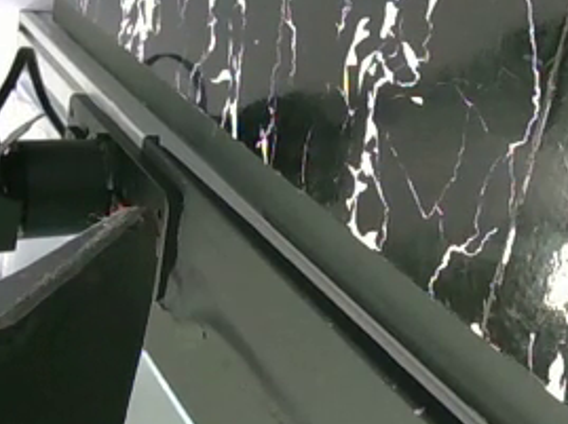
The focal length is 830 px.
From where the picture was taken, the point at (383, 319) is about 34 centimeters away.
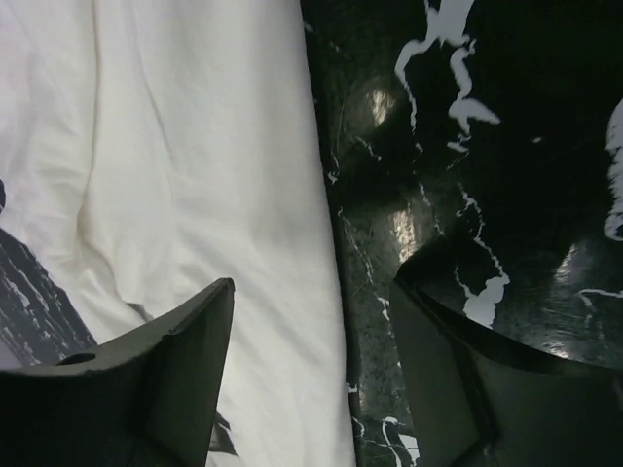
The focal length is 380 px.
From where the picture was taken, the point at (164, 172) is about 18 centimeters away.
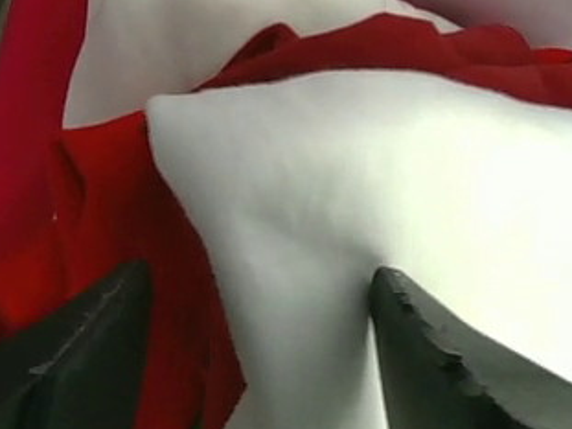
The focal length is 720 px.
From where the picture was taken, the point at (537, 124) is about 18 centimeters away.
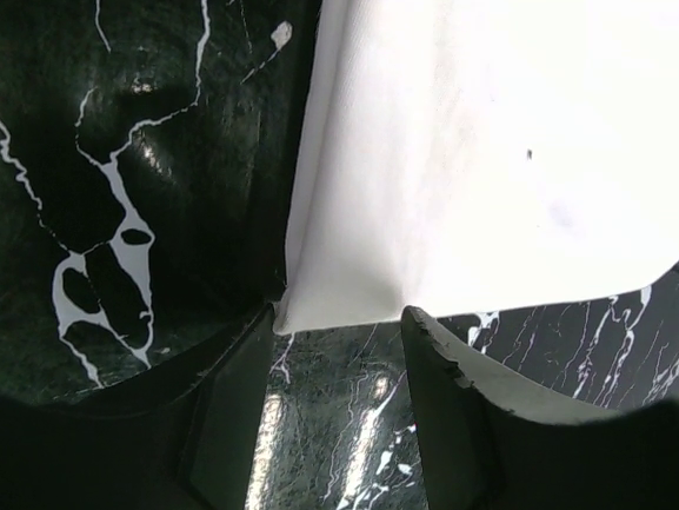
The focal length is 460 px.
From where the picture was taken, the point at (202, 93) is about 12 centimeters away.
